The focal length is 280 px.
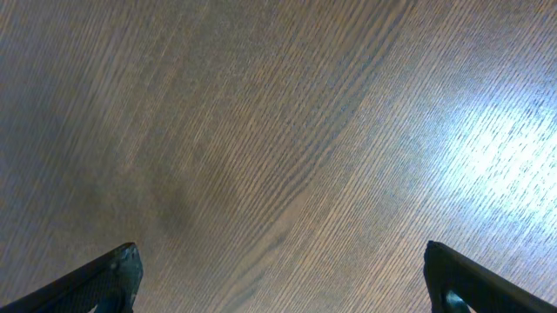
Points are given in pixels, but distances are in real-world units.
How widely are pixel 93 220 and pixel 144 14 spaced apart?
0.167m

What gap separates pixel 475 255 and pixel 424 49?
0.150 m

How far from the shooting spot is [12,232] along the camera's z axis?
23.6 cm

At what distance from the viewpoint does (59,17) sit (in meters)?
0.215

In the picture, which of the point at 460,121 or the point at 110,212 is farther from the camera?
the point at 110,212

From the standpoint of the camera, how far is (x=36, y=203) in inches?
9.11

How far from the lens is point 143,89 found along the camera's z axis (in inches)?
8.42

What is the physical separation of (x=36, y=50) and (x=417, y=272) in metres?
0.337

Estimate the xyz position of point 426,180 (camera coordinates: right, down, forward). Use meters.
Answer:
(0.107, 0.018, 0.199)

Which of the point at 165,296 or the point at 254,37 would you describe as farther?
the point at 165,296

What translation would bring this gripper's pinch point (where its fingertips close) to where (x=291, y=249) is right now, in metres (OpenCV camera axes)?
(0.012, 0.036, 0.119)

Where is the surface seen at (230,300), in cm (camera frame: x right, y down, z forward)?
(-3.6, 11.5, 22.2)

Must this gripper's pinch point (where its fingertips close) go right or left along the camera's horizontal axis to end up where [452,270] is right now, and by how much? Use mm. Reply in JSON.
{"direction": "right", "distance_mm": 49}

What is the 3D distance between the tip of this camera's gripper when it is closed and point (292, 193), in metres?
0.116

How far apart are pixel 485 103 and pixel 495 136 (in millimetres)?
25

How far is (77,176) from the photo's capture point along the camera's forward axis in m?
0.226

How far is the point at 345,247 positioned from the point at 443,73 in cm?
14.1

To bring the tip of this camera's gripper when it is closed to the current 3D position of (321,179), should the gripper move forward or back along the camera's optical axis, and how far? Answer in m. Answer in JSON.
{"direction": "forward", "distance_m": 0.112}

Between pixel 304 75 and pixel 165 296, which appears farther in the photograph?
pixel 165 296

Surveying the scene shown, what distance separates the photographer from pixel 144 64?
0.695 ft

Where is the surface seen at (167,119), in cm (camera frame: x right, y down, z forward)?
(-8.2, -2.7, 21.4)

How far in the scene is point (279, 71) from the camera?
202 millimetres

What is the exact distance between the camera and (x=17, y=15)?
0.718 ft

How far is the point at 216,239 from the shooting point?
0.718ft

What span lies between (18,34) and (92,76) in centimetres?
6.9
